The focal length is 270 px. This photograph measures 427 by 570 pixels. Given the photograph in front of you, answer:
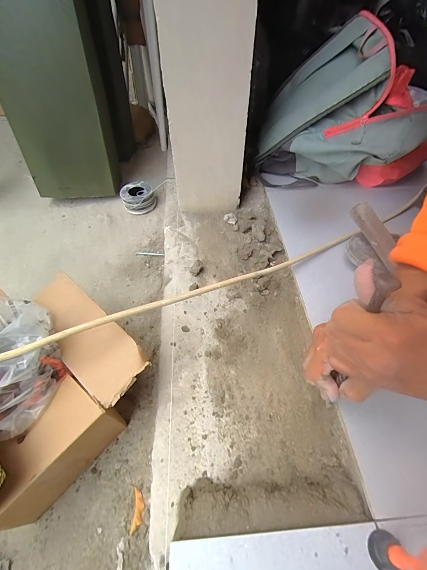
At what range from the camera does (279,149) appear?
2.013 ft

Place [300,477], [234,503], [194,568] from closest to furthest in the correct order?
[194,568]
[234,503]
[300,477]

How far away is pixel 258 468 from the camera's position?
13.62 inches

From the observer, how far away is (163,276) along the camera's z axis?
1.867 feet

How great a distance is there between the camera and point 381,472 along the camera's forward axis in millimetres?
309

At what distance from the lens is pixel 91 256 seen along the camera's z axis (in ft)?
2.067

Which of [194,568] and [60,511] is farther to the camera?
[60,511]

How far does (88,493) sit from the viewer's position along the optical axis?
367mm

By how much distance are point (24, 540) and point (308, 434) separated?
15.38 inches

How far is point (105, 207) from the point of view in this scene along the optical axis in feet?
2.367

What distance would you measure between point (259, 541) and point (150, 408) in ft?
0.714

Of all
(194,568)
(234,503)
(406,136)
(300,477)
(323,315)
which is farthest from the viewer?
(406,136)

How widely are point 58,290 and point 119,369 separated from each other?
0.165 m

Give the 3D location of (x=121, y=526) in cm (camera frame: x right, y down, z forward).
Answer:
(-11.7, 30.8, 34.1)

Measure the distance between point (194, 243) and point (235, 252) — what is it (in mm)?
93

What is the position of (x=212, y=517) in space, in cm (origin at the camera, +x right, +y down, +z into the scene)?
(-0.1, 25.1, 28.9)

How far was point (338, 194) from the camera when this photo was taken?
27.19 inches

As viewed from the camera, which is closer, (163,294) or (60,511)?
(60,511)

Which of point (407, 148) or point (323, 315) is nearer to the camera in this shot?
point (323, 315)

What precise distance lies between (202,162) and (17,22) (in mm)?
406

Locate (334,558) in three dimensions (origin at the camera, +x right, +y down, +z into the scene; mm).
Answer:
(121, 274, 267)

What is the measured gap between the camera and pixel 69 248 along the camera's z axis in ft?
2.121

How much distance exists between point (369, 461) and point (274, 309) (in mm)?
248
